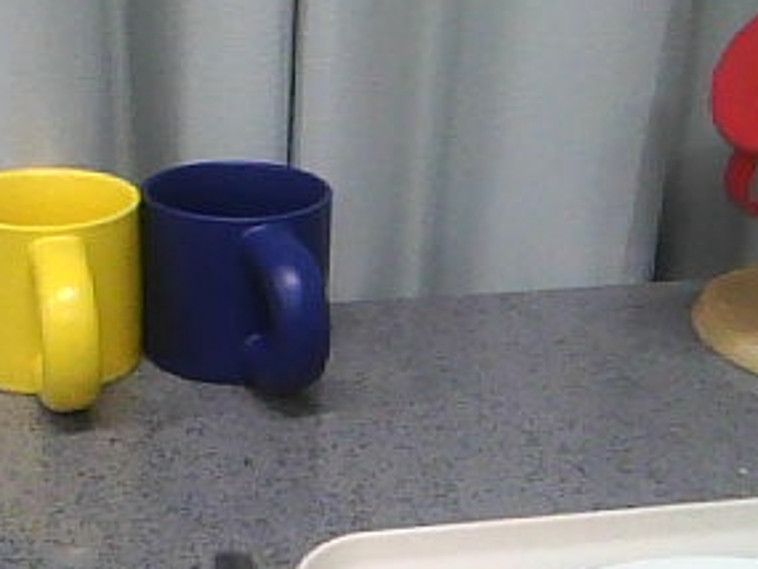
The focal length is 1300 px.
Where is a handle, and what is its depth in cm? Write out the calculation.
Location: (70, 362)
Edge pixels: (62, 237), (70, 409)
Apparent size = √((70 - 62)² + (409 - 237)²) = 172 px
Physical size ≈ 7.3 cm
Depth = focal length × physical size / apparent size = 1300 × 7.3 / 172 = 55.2 cm
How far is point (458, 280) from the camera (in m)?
0.71
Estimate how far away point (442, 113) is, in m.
0.67
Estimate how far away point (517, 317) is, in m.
0.67
